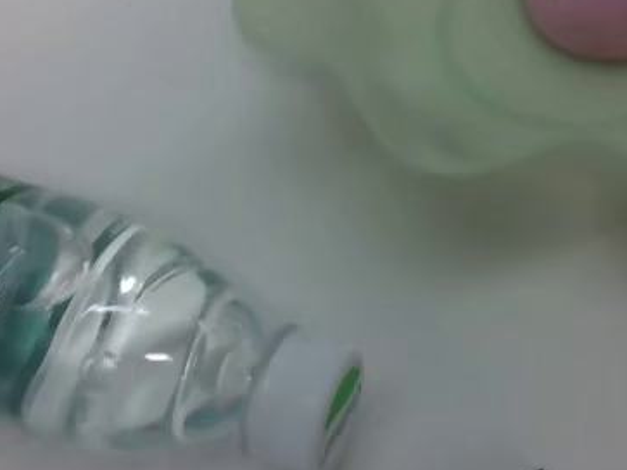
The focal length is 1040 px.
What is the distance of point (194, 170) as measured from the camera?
340mm

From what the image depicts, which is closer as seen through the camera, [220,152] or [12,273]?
[12,273]

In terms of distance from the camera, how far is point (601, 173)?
1.049 feet

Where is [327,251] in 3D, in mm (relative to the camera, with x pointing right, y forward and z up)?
(4, 316, -5)

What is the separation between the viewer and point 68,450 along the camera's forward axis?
0.951 feet

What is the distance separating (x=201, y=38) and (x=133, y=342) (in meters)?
0.157

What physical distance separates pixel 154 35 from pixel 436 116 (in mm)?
111

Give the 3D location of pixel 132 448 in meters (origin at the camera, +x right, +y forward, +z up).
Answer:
(-0.044, 0.260, -0.052)

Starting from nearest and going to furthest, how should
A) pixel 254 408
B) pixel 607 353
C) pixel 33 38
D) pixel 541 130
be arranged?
1. pixel 254 408
2. pixel 607 353
3. pixel 541 130
4. pixel 33 38

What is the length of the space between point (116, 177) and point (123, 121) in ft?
0.078

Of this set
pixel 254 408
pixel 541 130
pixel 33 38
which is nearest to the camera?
pixel 254 408

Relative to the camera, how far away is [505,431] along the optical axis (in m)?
0.277

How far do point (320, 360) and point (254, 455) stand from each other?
0.092 ft

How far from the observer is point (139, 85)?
36.5 cm

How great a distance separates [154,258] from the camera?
0.261 metres

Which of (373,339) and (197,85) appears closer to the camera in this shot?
(373,339)

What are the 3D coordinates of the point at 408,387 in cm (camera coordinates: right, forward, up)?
(2.6, 28.7, -4.2)

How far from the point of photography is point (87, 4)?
1.286 ft

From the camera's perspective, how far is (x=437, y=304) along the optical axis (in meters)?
0.301

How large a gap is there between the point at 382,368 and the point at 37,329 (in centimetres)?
9.4

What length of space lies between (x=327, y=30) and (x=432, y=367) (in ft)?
0.353

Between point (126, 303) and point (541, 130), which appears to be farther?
point (541, 130)

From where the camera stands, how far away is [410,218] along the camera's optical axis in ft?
1.049
